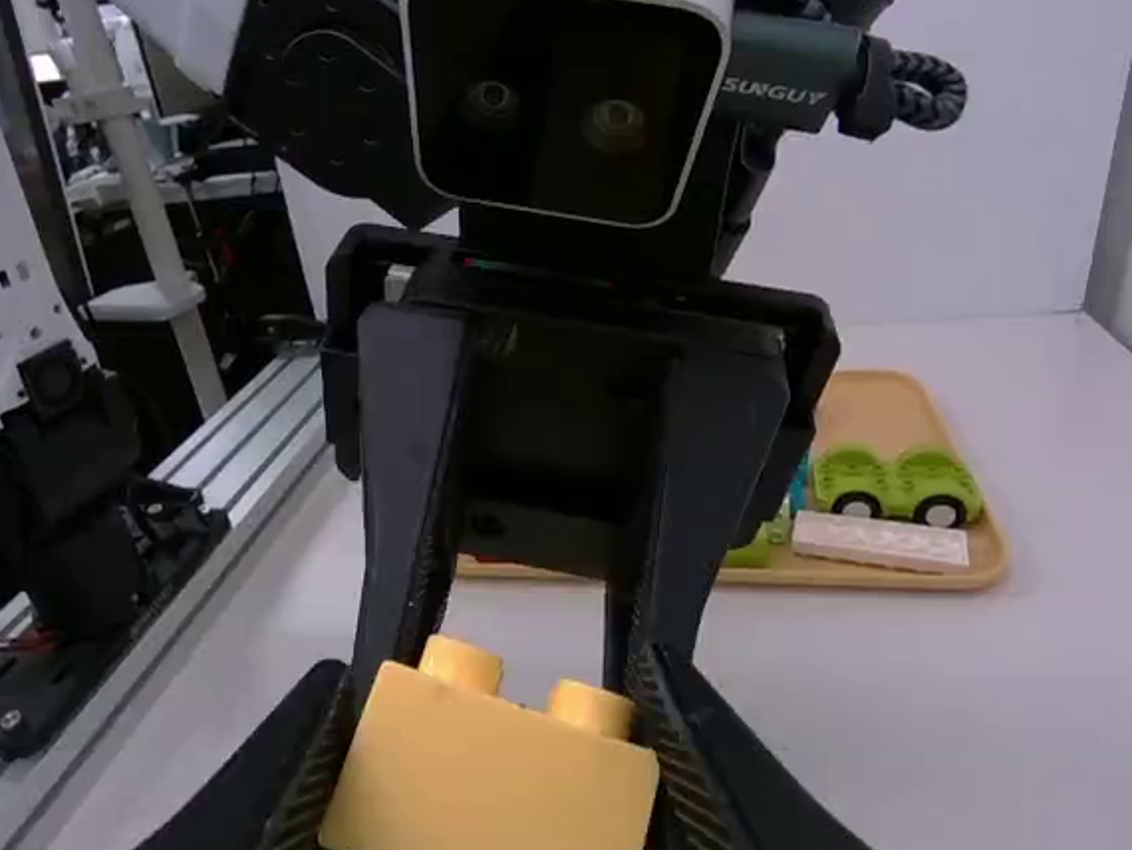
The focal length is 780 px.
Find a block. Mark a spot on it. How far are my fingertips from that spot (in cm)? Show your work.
Where the fingertips would meet: at (504, 696), depth ≈ 9.5 cm
Block: at (467, 783), depth ≈ 7.9 cm
Forward = object depth - fingertip depth = 7.9 - 9.5 = -1.6 cm
Right of the fingertips ≈ -0.4 cm
Down from the fingertips ≈ 0.3 cm
Straight-line distance = √(forward² + right² + down²) = √((-1.6)² + (-0.4)² + 0.3²) = 1.7 cm
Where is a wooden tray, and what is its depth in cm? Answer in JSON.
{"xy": [878, 410], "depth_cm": 61.7}
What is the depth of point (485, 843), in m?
0.077
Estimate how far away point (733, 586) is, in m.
0.472
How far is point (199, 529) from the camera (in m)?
0.528
